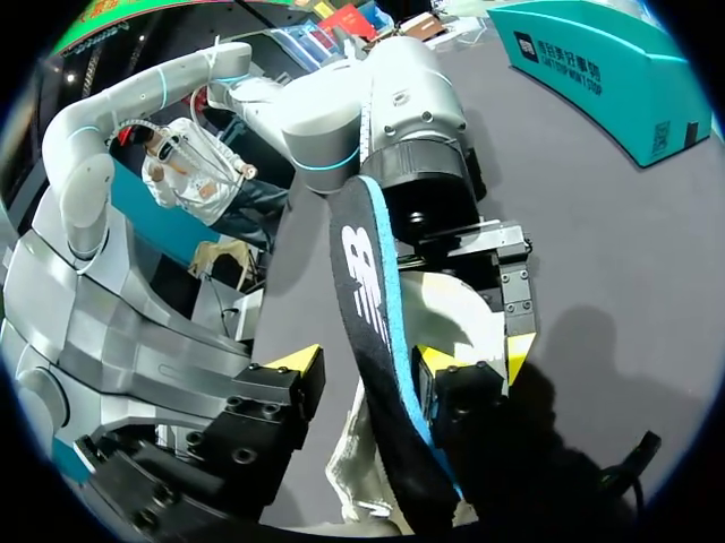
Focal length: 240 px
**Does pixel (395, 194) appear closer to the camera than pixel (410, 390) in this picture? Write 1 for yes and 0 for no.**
0

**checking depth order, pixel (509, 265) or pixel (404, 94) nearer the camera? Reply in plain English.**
Pixel (509, 265).

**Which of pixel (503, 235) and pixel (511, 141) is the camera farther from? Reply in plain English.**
Farther: pixel (511, 141)

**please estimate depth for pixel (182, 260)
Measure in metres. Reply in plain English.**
Around 1.670 m.

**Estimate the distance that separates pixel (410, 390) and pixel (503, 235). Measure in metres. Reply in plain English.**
Around 0.114 m.

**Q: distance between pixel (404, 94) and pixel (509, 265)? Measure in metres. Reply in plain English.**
Around 0.164 m.

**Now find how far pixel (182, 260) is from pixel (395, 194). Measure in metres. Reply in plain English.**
Close to 2.266 m.

